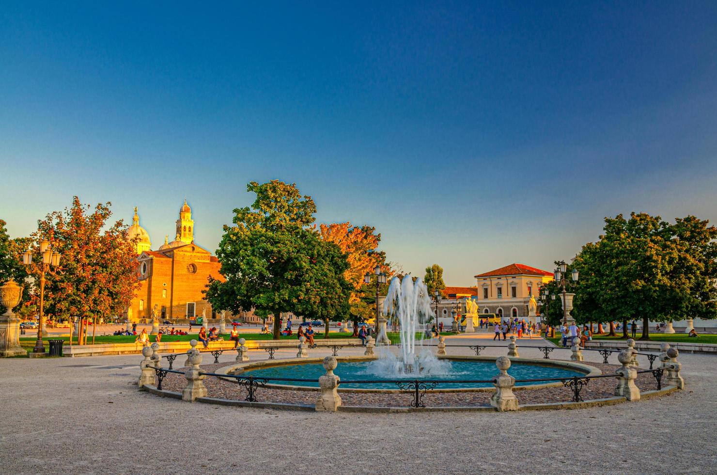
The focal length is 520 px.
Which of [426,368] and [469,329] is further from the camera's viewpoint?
[469,329]

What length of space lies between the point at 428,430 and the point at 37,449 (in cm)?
592

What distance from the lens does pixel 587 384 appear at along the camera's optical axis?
14.0m

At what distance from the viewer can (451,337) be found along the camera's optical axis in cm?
4822

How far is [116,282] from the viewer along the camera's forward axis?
30.2 meters

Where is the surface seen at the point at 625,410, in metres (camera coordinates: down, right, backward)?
(3.48, 5.39, -10.51)

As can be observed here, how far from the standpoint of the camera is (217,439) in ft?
26.5

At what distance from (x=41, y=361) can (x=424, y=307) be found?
57.6 feet

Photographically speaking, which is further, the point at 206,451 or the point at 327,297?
the point at 327,297

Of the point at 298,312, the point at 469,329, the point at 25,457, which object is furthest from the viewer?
the point at 469,329

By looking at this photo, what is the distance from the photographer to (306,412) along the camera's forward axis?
34.1 feet

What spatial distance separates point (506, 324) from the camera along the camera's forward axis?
58.0 metres

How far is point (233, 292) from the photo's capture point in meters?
32.5

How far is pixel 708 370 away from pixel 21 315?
36.7m

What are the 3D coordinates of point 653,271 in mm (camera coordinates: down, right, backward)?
(2175, 19072, -33656)

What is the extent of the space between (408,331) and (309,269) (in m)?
10.8

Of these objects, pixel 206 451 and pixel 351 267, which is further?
pixel 351 267

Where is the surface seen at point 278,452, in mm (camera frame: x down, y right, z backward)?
(3009, -1123, -7297)

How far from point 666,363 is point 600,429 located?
727cm

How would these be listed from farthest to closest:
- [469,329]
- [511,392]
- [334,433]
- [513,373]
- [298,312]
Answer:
[469,329], [298,312], [513,373], [511,392], [334,433]

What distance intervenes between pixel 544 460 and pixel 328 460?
2858 millimetres

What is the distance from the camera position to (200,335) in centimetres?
2906

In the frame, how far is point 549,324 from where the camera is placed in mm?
48312
